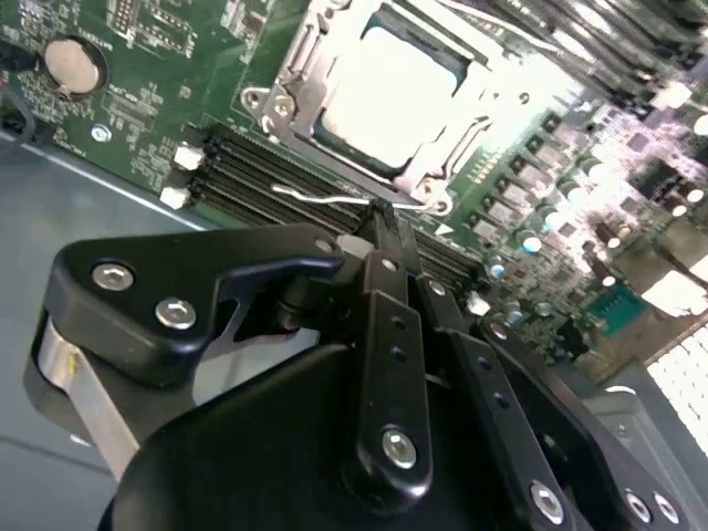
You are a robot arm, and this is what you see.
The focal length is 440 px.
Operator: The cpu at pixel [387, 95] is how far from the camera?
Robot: 170 mm
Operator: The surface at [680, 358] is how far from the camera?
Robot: 192 mm
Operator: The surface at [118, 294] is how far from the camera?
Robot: 72 mm
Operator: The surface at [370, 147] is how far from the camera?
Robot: 181 mm
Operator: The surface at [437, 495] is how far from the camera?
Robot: 68 mm
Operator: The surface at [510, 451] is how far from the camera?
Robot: 73 mm
